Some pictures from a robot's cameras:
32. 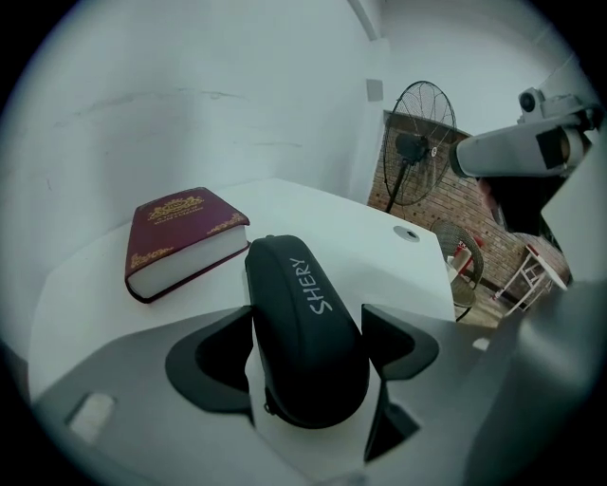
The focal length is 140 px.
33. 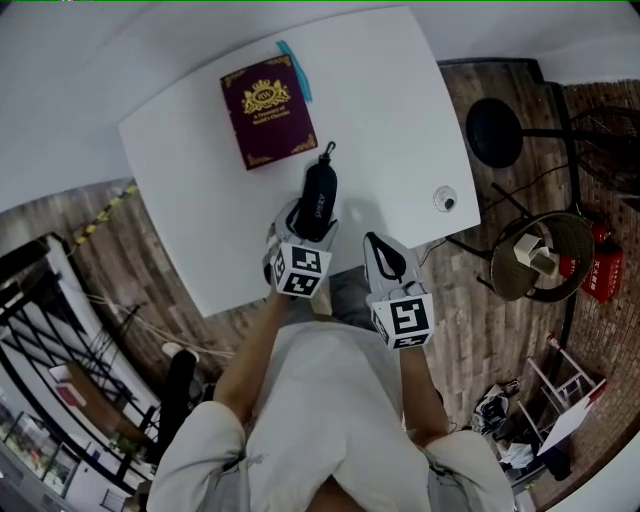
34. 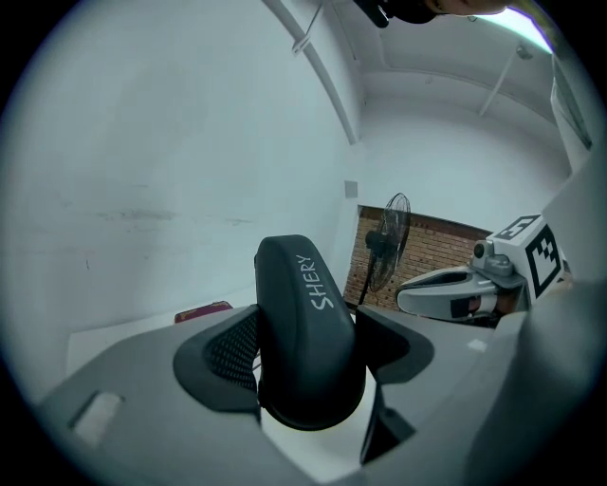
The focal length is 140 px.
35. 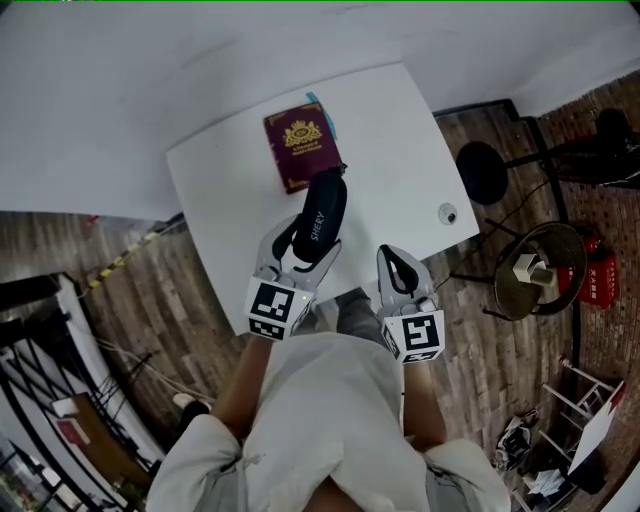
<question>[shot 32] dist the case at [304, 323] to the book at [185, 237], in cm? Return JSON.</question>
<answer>{"result_cm": 15}</answer>
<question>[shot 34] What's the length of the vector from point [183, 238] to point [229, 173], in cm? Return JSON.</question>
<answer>{"result_cm": 25}</answer>
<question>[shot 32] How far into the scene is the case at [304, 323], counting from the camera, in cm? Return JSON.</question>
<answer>{"result_cm": 9}</answer>
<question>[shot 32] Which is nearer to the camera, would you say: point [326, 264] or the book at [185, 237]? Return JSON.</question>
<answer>{"result": "book at [185, 237]"}</answer>
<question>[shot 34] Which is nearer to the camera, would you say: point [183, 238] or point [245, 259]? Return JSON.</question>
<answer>{"result": "point [183, 238]"}</answer>
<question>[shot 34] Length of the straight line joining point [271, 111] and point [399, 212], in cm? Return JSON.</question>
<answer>{"result_cm": 107}</answer>
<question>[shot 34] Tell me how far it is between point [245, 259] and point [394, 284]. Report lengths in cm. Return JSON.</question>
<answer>{"result_cm": 179}</answer>
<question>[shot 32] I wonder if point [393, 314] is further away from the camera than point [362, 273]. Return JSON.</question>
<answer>{"result": false}</answer>
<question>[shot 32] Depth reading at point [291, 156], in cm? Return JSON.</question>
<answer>{"result_cm": 60}</answer>
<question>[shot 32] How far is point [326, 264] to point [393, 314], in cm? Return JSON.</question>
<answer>{"result_cm": 11}</answer>
